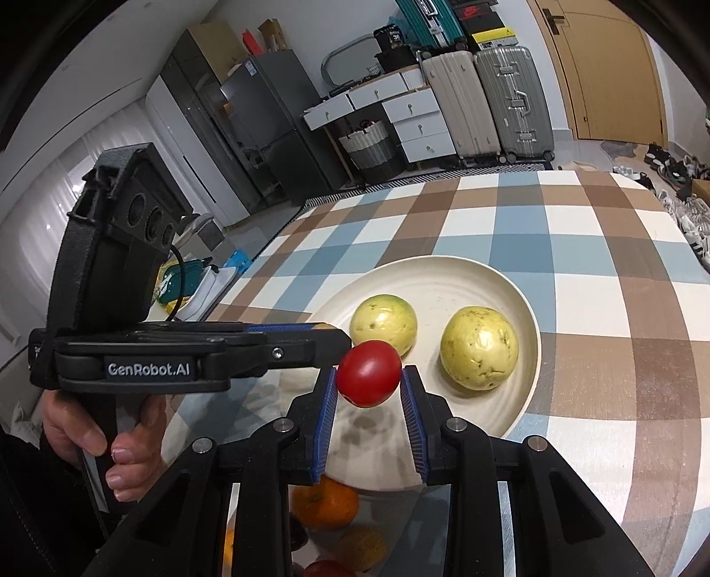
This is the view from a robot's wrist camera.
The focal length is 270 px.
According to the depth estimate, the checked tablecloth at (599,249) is eight inches from the camera.
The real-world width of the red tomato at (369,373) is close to one inch.
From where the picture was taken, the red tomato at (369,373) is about four inches away.
